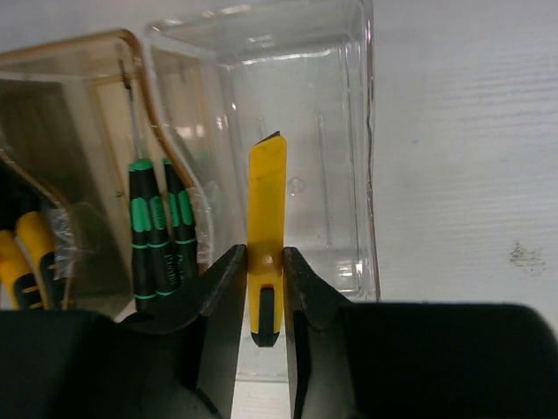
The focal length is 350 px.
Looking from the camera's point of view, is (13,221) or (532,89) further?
(13,221)

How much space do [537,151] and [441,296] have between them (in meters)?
0.092

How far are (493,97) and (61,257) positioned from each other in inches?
9.24

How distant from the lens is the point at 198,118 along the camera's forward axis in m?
0.192

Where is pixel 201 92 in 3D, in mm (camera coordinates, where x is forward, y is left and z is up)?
(187, 42, 63)

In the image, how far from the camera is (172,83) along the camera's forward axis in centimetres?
18.8

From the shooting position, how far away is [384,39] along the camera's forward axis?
0.165 meters

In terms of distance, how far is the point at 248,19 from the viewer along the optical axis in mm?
171

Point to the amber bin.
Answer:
(77, 94)

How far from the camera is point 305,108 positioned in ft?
0.594

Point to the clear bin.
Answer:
[346,102]

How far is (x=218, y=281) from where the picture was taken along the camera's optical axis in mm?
104

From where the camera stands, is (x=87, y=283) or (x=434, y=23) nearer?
(x=434, y=23)

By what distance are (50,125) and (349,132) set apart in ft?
0.526

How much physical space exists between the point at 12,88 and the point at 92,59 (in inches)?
1.77

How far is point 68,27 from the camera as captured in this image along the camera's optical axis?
0.189 m

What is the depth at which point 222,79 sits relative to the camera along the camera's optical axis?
0.183 metres

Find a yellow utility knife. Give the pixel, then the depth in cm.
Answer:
(267, 186), 14.1 cm

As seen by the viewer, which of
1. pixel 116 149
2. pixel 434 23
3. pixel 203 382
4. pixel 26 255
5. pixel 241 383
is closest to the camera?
pixel 203 382

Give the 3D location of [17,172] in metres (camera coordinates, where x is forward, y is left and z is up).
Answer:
(0.162, 0.125, 0.017)
